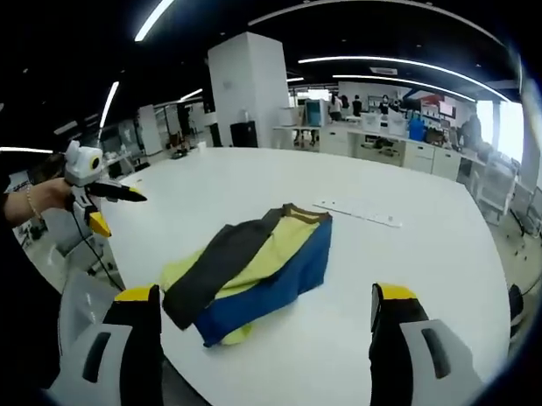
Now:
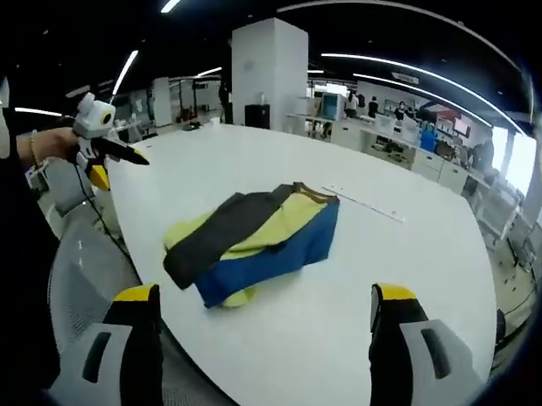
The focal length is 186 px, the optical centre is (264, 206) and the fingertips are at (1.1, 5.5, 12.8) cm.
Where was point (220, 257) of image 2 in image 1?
[215, 296]
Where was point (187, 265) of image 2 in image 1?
[185, 306]
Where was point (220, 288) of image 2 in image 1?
[218, 327]
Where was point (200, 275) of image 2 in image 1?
[198, 315]
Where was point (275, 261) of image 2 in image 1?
[270, 293]
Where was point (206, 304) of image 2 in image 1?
[205, 344]
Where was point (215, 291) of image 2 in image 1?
[214, 330]
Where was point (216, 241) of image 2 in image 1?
[210, 280]
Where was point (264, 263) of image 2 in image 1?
[259, 298]
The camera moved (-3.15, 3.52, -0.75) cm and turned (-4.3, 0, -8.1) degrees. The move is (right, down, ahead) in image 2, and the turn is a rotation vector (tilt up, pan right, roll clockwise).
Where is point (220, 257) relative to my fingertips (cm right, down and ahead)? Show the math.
Match in image 1: (215, 296)
Lens distortion: too large to triangulate
Depth ≈ 34.0 cm
Right of the camera ≈ -8.5 cm
Down from the camera ≈ 9.8 cm
From the fingertips = (right, down, depth) - fingertips = (-8.5, 9.8, 34.0) - (1.1, 5.5, 12.8) = (-9.6, 4.3, 21.2) cm
Between the fingers? no
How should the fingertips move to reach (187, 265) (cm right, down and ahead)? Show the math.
Match in image 1: (185, 306)
Lens distortion: too large to triangulate
Depth ≈ 32.0 cm
Right of the camera ≈ -14.6 cm
Down from the camera ≈ 11.3 cm
From the fingertips = (right, down, depth) - fingertips = (-14.6, 11.3, 32.0) - (1.1, 5.5, 12.8) = (-15.7, 5.8, 19.2) cm
Between the fingers? no
